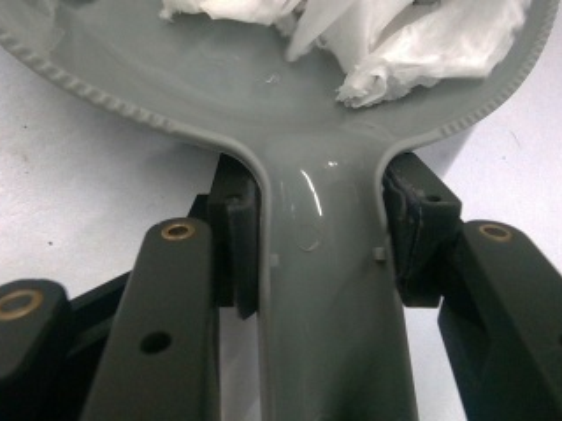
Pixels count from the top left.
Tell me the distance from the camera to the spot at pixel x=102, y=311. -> 2.7 in
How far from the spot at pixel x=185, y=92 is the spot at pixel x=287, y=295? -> 2.3 in
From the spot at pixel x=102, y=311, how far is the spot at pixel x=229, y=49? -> 2.9 in
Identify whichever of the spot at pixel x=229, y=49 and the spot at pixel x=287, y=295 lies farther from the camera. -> The spot at pixel x=229, y=49
